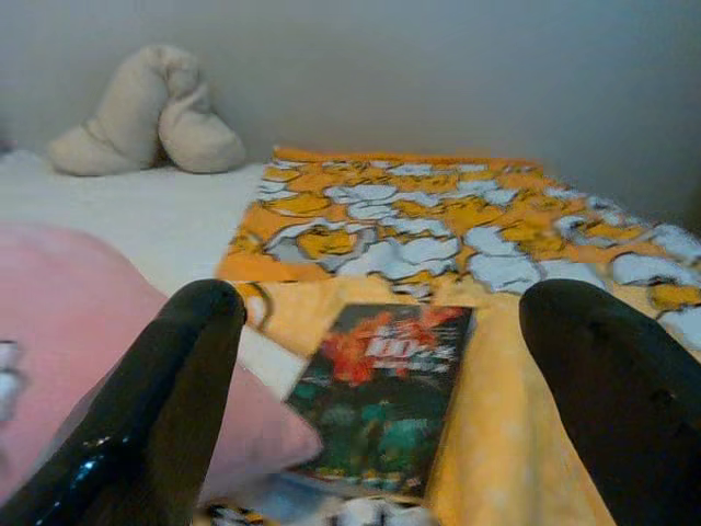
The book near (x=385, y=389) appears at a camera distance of 0.369 m.
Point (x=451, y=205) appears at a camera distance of 0.938 m.
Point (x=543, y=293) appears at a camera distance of 0.097 m.
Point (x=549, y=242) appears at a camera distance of 0.755 m.
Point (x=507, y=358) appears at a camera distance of 0.325 m.
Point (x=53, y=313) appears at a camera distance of 0.272 m.
